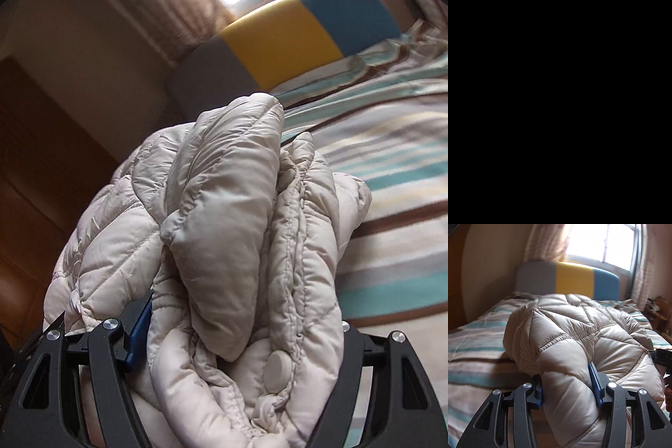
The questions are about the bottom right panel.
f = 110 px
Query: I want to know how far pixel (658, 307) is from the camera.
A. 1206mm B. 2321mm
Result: A. 1206mm
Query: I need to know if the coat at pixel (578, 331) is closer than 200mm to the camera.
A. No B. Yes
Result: B. Yes
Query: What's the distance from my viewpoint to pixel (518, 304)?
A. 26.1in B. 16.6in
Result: A. 26.1in
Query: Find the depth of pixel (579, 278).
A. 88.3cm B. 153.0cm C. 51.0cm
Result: A. 88.3cm
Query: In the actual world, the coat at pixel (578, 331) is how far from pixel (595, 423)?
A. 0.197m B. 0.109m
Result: B. 0.109m
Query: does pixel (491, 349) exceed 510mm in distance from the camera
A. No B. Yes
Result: A. No
